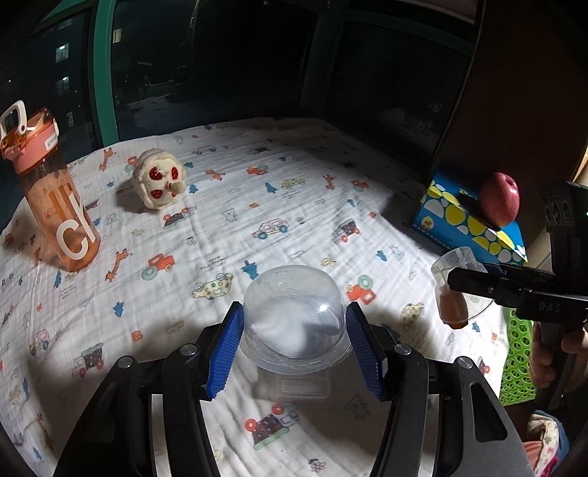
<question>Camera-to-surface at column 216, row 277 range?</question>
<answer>Looks like 9.5 inches.</answer>
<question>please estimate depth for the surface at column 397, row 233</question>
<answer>Estimated at 13.3 inches.</answer>
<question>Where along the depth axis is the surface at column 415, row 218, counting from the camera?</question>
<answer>It's 13.5 inches away.</answer>
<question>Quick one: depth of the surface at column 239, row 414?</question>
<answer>Its depth is about 6.0 inches.</answer>
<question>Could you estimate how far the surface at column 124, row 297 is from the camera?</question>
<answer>About 7.9 inches.</answer>
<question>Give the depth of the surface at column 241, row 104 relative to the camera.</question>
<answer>The surface at column 241, row 104 sits about 19.9 inches away.</answer>
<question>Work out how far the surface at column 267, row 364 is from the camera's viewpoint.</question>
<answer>It's about 3.9 inches away.</answer>
